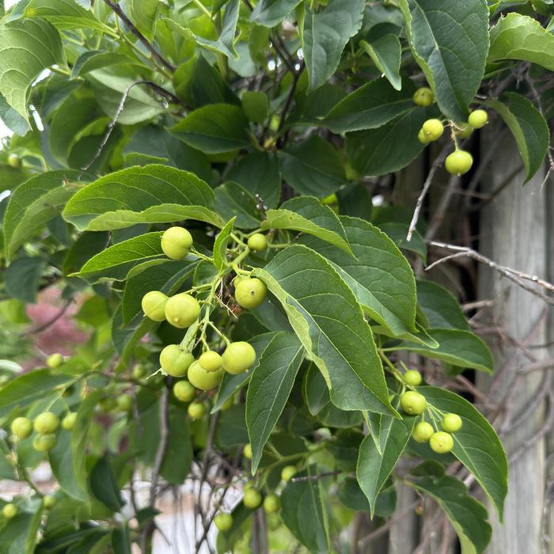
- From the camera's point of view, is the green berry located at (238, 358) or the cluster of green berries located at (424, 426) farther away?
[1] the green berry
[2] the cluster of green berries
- 2
